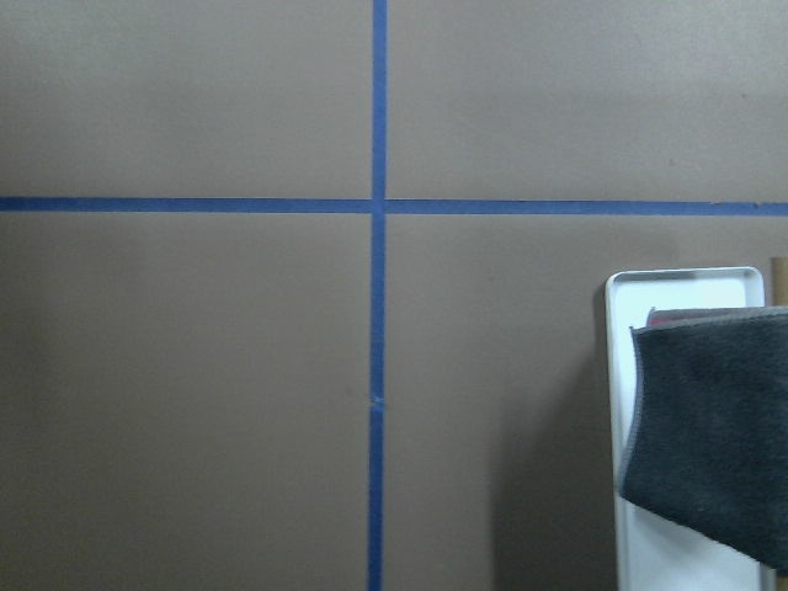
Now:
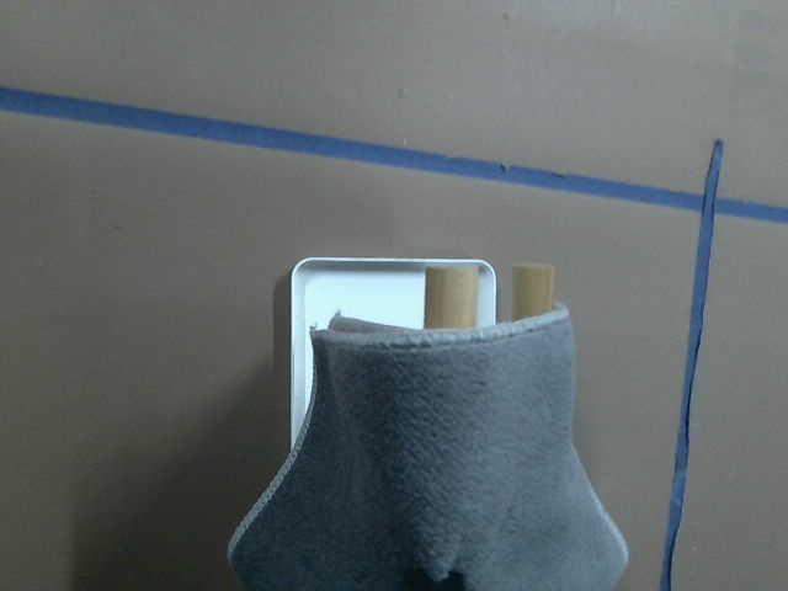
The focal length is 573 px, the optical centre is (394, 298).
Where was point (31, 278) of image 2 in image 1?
[442, 314]
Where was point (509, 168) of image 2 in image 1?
[760, 204]
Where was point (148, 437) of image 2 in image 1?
[518, 417]
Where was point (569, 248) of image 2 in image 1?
out of view
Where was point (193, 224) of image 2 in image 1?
[537, 270]
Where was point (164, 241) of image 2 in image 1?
[520, 283]
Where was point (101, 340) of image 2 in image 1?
[485, 351]
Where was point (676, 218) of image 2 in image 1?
out of view
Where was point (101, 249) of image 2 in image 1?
[482, 291]
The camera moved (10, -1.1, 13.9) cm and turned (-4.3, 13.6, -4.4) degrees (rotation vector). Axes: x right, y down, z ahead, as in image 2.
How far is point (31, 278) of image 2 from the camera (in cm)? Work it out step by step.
Match in image 1: (442, 314)
Lens distortion: small
With the camera's turn undone = (442, 314) rotated by (4.3, -13.6, 4.4) degrees = (306, 269)
Shift in x = 306 - 31 = 275 px
Pixels from centre = 306 - 394 = -88 px
Depth = (focal length * move right - pixels from centre * move ahead) / shift = (573 * 10 - (-88) * 13.9) / 275 = (5730 - (-1223.2)) / 275 = 6953.2 / 275 = 25.3 cm
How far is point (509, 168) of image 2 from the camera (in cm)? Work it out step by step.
Match in image 1: (760, 204)
Lens distortion: small
With the camera's turn undone = (760, 204) rotated by (4.3, -13.6, 4.4) degrees = (601, 193)
Shift in x = 601 - 509 = 92 px
Pixels from centre = 601 - 394 = 207 px
Depth = (focal length * move right - pixels from centre * move ahead) / shift = (573 * 10 - 207 * 13.9) / 92 = (5730 - 2877.3) / 92 = 2852.7 / 92 = 31.0 cm
